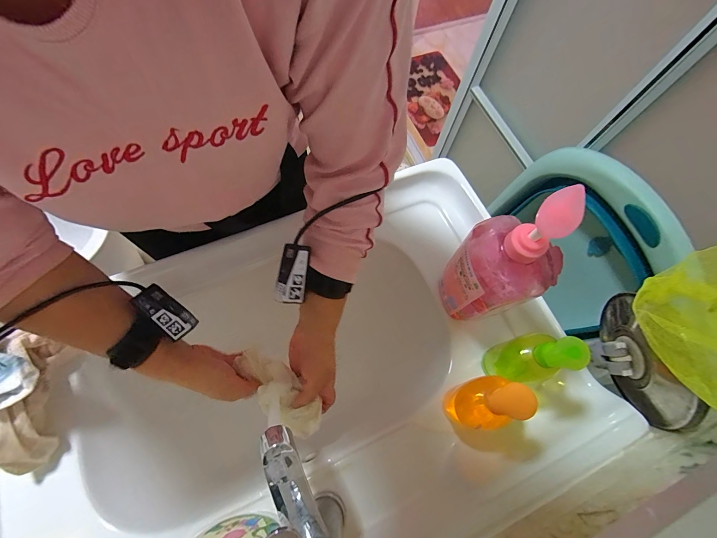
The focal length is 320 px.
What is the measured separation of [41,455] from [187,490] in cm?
19.1

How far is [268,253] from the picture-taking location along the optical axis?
0.644 meters

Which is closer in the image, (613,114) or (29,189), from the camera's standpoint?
(29,189)

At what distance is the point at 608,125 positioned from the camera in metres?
0.634

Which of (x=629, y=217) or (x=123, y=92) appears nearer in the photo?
(x=123, y=92)

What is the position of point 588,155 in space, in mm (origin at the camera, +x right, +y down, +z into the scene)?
(466, -230, 641)

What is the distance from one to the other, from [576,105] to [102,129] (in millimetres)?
855

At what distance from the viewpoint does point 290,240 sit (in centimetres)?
64.9

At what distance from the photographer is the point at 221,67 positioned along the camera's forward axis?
21.2 centimetres

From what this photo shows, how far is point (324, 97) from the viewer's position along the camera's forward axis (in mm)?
263

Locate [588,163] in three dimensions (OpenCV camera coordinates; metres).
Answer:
(0.464, -0.212, 0.638)

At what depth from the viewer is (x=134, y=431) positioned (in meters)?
0.477

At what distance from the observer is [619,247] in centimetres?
63.8

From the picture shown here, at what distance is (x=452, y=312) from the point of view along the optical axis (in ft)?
1.546

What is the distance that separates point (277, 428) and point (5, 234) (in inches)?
11.68

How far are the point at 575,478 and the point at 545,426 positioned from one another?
64 millimetres

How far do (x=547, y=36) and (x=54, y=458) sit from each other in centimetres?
118.0

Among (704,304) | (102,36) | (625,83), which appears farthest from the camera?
(625,83)

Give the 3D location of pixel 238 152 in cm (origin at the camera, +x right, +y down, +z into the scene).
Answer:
(-10.9, -10.6, 28.7)

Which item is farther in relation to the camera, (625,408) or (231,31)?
(625,408)

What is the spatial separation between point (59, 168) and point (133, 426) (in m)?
0.421

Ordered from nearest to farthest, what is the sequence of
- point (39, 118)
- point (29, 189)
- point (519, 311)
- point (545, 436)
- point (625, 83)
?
point (39, 118)
point (29, 189)
point (545, 436)
point (519, 311)
point (625, 83)

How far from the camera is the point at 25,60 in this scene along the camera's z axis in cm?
17.1
